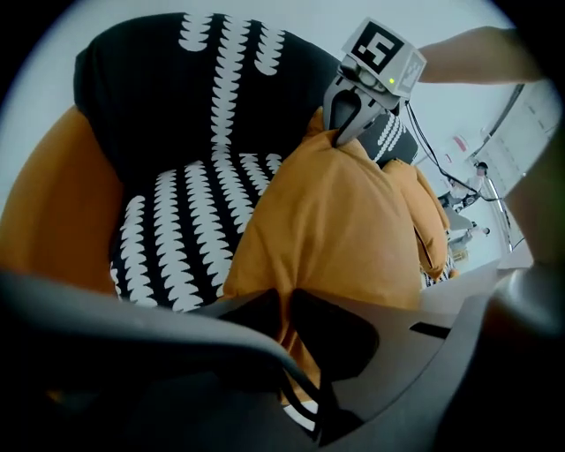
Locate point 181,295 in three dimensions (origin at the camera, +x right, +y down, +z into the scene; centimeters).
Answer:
(-14.2, 9.8, 14.7)

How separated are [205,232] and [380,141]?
67.8cm

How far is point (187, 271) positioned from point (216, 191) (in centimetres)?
16.2

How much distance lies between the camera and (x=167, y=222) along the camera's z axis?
0.622ft

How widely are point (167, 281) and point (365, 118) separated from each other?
14.68 inches

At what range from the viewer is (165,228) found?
183 mm

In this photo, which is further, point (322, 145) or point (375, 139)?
point (375, 139)

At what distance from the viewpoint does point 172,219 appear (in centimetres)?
19.5

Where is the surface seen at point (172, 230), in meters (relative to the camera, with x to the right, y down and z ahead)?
(-0.185, 0.009, 0.186)

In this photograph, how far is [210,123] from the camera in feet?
0.66

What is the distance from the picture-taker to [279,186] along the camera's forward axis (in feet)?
0.49

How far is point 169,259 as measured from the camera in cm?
16.4

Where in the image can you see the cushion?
[336,229]

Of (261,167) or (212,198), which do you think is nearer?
(212,198)

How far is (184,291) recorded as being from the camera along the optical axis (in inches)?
5.97

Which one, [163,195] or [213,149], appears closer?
[163,195]

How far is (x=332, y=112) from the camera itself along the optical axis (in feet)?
0.59

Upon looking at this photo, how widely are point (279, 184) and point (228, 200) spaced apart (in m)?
0.14
